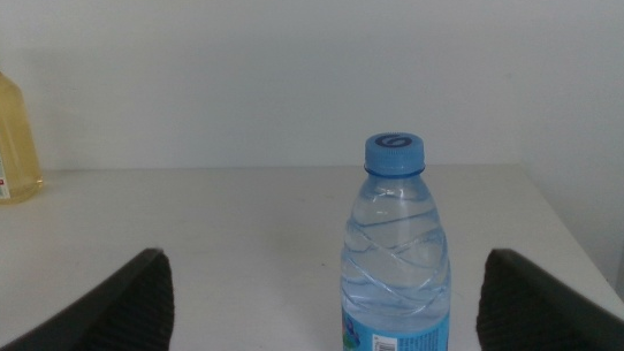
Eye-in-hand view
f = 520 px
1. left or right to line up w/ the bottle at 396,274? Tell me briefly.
Right!
